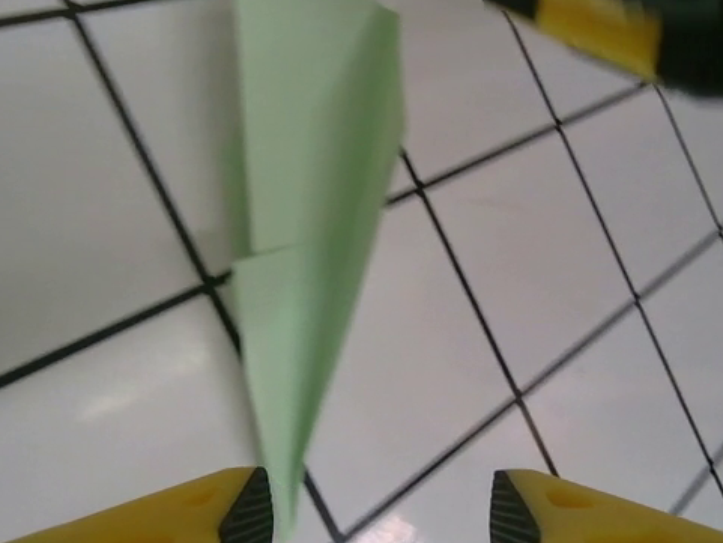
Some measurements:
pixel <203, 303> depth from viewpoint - 19.9 centimeters
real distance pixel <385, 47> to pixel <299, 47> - 3.9 centimeters
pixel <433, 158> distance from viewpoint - 25.8 centimeters
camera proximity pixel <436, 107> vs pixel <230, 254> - pixel <230, 254>
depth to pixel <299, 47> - 22.2 centimeters
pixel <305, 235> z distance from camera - 21.9 centimeters
